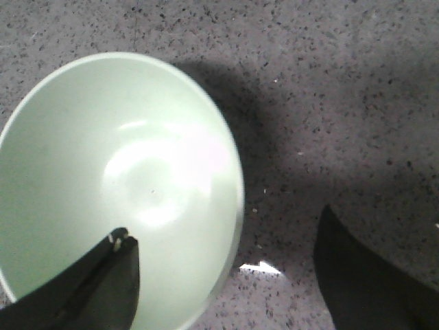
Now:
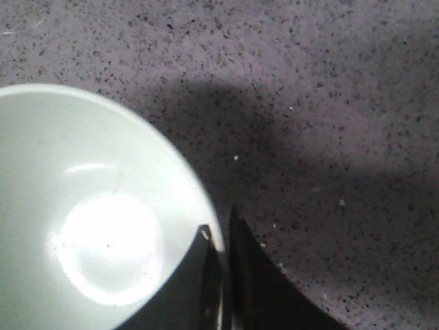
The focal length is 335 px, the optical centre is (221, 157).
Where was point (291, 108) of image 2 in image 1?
[275, 81]
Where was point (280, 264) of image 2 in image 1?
[272, 226]
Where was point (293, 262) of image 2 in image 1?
[284, 224]
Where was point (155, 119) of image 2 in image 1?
hidden
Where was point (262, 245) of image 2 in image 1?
[254, 210]
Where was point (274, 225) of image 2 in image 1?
[264, 190]
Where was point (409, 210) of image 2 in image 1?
[388, 165]
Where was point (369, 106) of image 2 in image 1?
[346, 74]
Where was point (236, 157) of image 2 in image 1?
hidden
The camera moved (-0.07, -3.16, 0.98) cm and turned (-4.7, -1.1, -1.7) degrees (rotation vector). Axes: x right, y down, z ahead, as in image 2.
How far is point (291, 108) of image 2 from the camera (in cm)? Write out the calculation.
Match in image 1: (275, 81)
Lens distortion: small
Without the rotation = (275, 81) rotated by (4.7, 1.1, 1.7) degrees = (286, 53)
Parallax in y = 53 − 108 = -55 px
Pixels from centre = 53 − 157 = -104 px
Depth = (focal length × move down − pixels from centre × move ahead) / parallax = (335 × (-3.16) − (-104) × 0.98) / (-55) = (-1058.6 − (-101.92)) / (-55) = -956.68 / (-55) = 17.4 cm
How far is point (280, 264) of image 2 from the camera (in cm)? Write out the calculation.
Match in image 1: (272, 226)
Lens distortion: small
Without the rotation = (272, 226) rotated by (4.7, 1.1, 1.7) degrees = (276, 199)
Parallax in y = 199 − 264 = -65 px
Pixels from centre = 199 − 157 = 42 px
Depth = (focal length × move down − pixels from centre × move ahead) / parallax = (335 × (-3.16) − 42 × 0.98) / (-65) = (-1058.6 − 41.16) / (-65) = -1099.76 / (-65) = 16.9 cm
